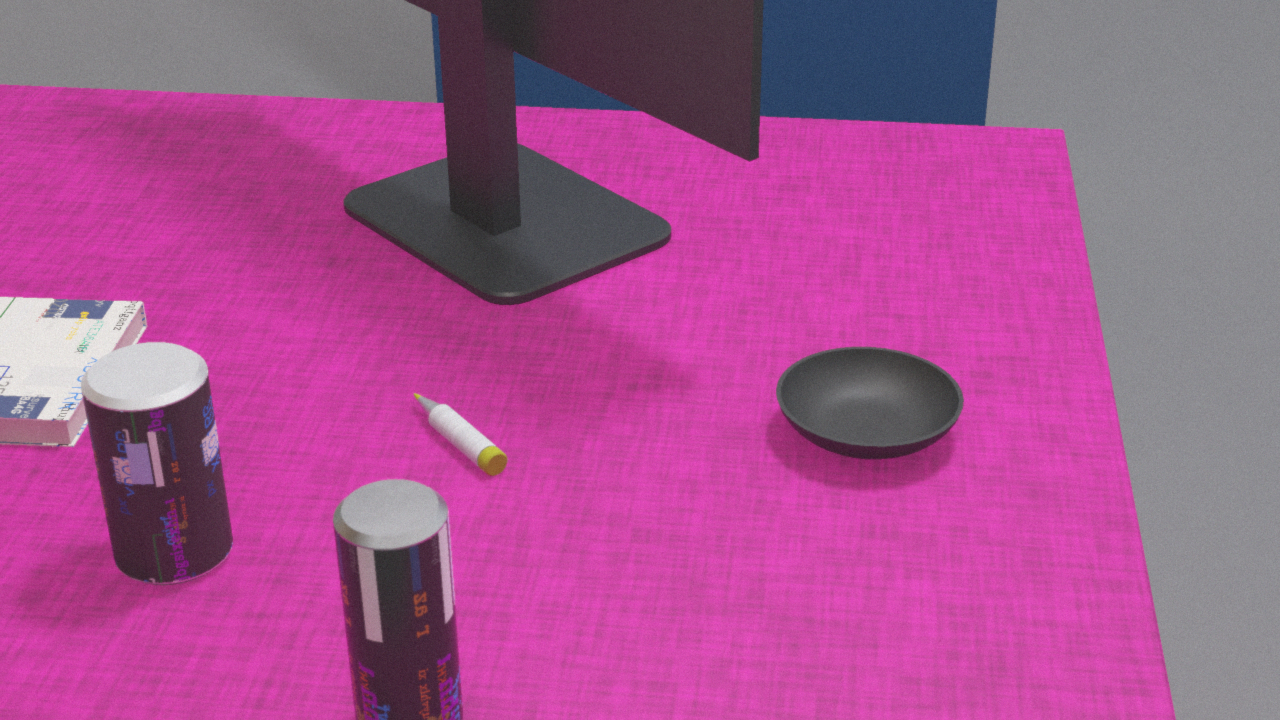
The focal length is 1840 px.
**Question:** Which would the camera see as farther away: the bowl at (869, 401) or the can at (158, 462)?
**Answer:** the bowl

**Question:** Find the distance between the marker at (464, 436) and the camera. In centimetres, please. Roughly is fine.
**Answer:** approximately 112 cm

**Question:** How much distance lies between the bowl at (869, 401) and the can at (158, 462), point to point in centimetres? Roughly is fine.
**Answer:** approximately 45 cm

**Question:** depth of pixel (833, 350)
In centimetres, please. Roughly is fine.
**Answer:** approximately 118 cm

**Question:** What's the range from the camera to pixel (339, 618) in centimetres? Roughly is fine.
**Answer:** approximately 99 cm

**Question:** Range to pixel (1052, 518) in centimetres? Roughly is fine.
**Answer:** approximately 107 cm

